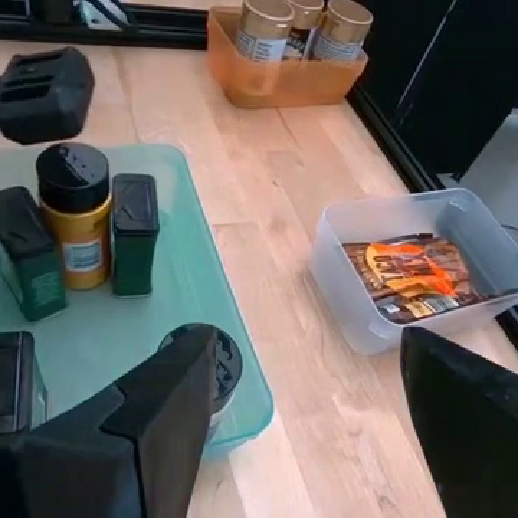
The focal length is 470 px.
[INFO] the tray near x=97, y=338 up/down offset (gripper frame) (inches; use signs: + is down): 4.8
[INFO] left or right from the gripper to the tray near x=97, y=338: left
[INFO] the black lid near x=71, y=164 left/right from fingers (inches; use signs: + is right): -5.3
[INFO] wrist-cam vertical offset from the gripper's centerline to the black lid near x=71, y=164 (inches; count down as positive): -0.4
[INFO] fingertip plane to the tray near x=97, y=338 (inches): 8.2
